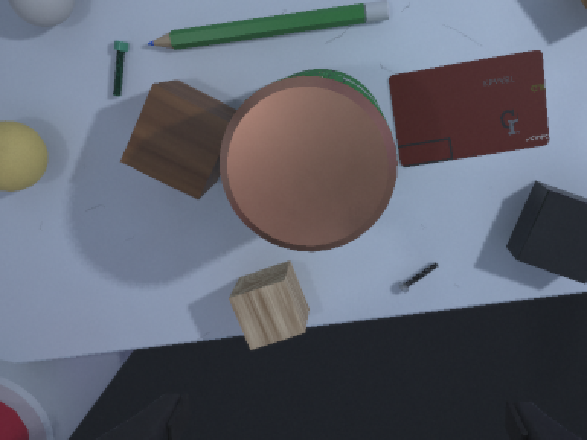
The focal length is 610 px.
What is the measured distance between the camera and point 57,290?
0.40 metres

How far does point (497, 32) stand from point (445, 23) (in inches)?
1.15

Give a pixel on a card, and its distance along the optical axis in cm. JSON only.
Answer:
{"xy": [470, 108], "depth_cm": 34.3}

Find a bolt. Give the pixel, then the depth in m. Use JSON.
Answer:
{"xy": [416, 277], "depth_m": 0.368}

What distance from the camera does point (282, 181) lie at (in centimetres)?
25.2

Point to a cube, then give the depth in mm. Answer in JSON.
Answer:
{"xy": [179, 137], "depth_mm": 318}

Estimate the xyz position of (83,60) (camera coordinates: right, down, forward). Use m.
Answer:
(-0.120, -0.091, 0.357)

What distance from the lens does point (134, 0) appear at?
34.6 cm

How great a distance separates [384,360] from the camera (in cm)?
128.9

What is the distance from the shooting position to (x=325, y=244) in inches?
10.16

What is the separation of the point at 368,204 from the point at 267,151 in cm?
4.7

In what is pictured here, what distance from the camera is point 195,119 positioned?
1.033 ft

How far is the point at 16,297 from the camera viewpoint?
402 mm

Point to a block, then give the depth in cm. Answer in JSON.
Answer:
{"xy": [270, 305], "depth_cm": 35.0}

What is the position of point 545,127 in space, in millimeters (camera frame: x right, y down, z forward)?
(144, -53, 341)

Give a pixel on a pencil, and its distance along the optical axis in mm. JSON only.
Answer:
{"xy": [275, 25], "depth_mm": 332}

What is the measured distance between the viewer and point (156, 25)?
0.35 m

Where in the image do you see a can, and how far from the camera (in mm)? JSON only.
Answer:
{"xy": [308, 160], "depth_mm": 249}

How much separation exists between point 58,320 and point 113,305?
3.8 centimetres
